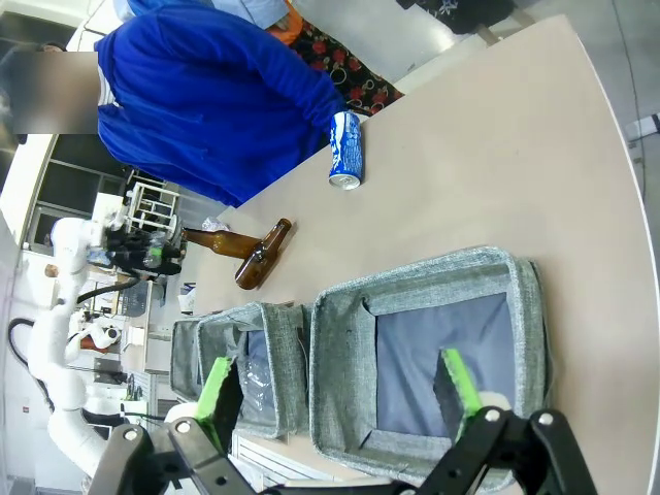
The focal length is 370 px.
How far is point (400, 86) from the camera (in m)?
1.86
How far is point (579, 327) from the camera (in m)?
0.30
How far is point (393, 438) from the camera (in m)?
0.44
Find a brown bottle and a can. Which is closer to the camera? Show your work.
Brown bottle: at (258, 265), depth ~ 77.4 cm
Can: at (347, 169), depth ~ 57.7 cm
Comparison: 57.7 < 77.4
Closer to the camera: can
